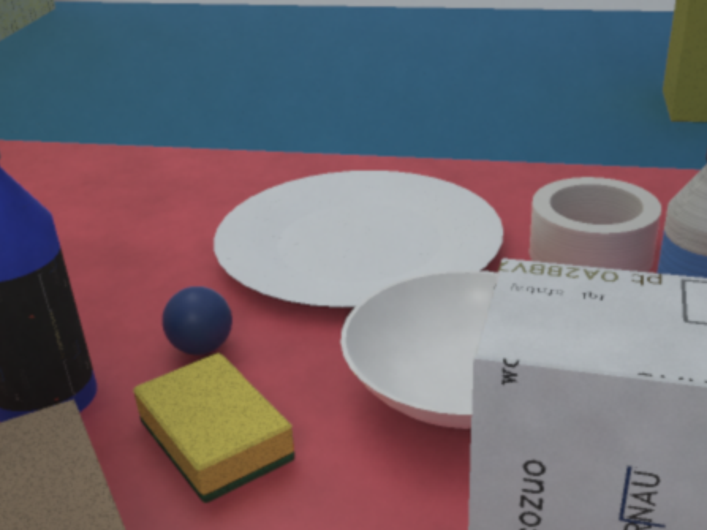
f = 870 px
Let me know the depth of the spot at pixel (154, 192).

Approximately 35 inches.

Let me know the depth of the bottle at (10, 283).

Approximately 21 inches.

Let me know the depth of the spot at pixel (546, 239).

Approximately 27 inches.

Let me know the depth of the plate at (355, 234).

Approximately 31 inches.

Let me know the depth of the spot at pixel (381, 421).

Approximately 22 inches.

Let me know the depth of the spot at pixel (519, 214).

Approximately 32 inches.

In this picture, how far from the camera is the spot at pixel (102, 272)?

Maybe 29 inches.

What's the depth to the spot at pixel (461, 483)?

20 inches, roughly.

